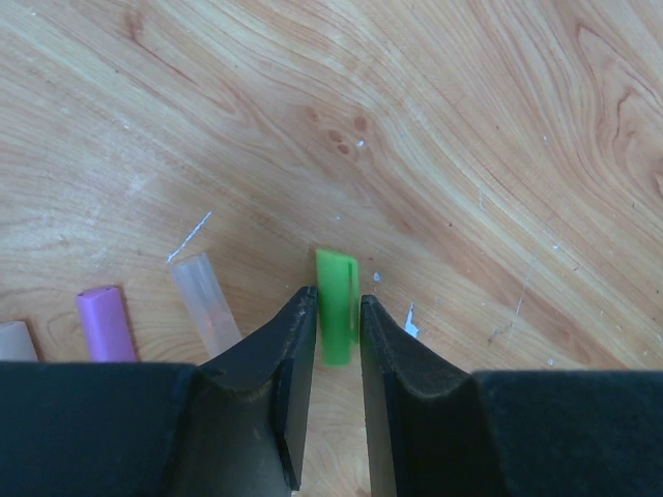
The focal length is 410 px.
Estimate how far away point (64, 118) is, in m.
0.120
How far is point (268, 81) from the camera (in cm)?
13.6
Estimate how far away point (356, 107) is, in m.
0.147
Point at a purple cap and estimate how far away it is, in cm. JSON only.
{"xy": [99, 304], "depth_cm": 12.3}
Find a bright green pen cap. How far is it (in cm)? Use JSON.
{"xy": [337, 268], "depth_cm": 14.8}
